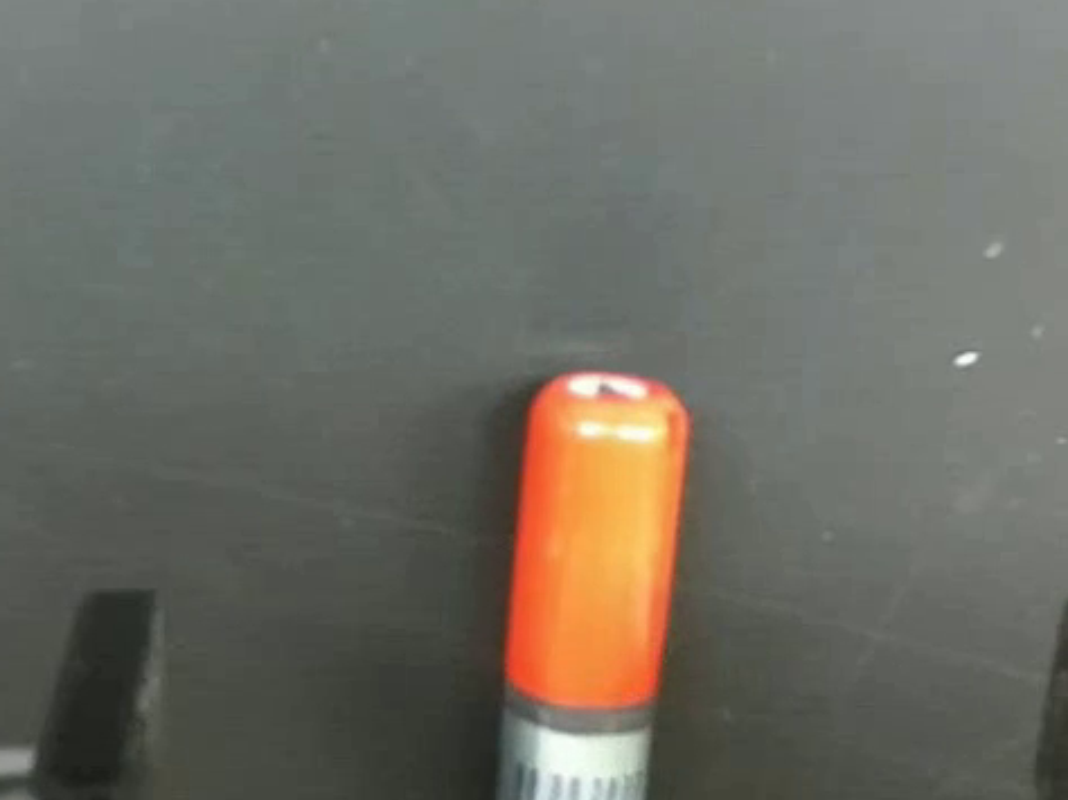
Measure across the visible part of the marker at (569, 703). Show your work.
Physical size ≈ 1.7 cm
Opposite edges: (508, 697), (651, 713)
Apparent size = √((651 - 508)² + (713 - 697)²) = 144 px
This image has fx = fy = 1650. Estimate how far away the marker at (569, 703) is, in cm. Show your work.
Depth = focal length × physical size / apparent size = 1650 × 1.7 / 144 = 19.5 cm
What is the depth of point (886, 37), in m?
0.186
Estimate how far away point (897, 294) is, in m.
0.194
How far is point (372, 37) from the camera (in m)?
0.186
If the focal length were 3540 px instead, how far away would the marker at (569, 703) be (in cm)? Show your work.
Depth = focal length × physical size / apparent size = 3540 × 1.7 / 144 = 41.8 cm
